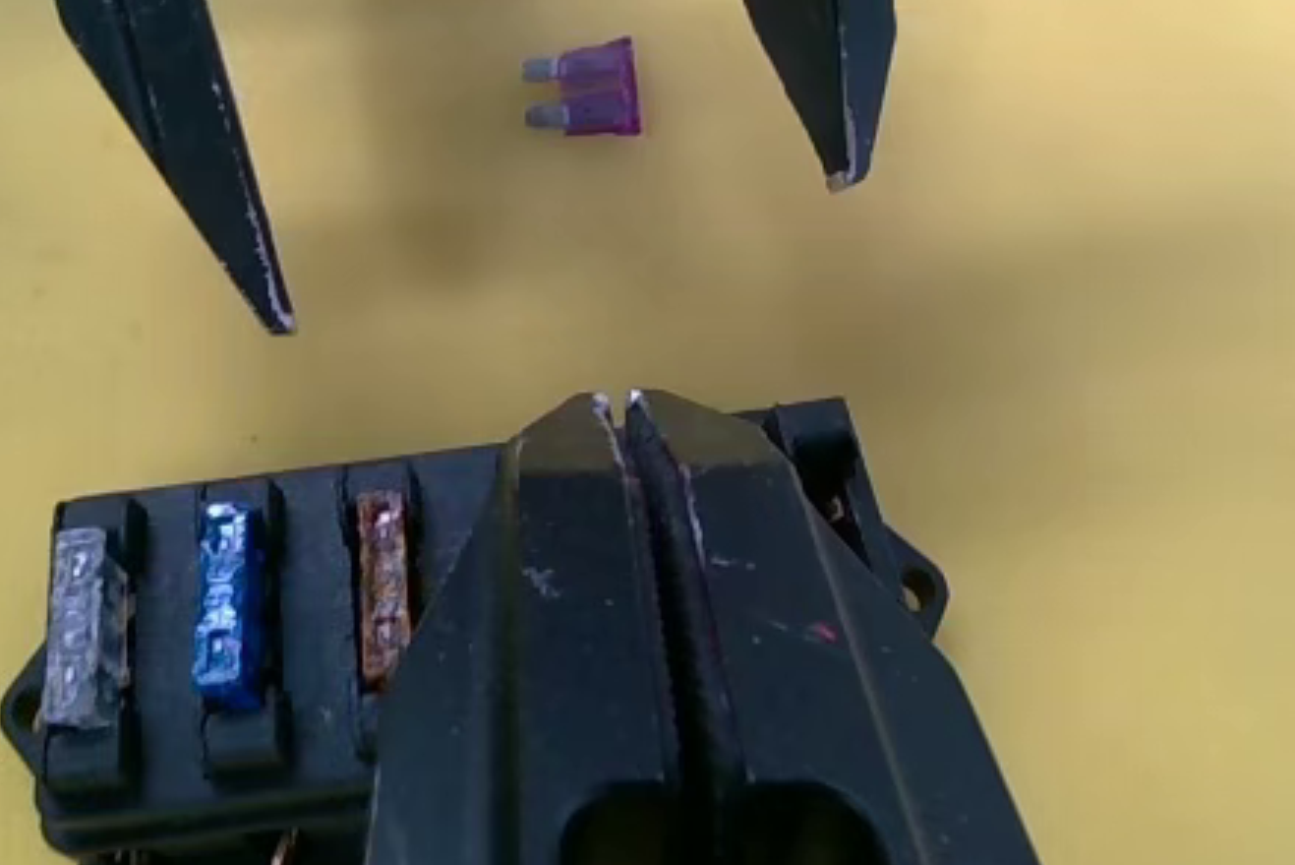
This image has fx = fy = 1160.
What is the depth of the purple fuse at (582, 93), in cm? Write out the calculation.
True size: about 1.4 cm
Opposite edges: (579, 48), (585, 133)
Apparent size = sqrt((585 - 579)^2 + (133 - 48)^2) = 85 px
Distance = focal length * true size / apparent size = 1160 * 1.4 / 85 = 19.1 cm
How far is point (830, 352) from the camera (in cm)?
17.0
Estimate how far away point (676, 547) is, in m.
0.072
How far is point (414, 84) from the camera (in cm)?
19.5
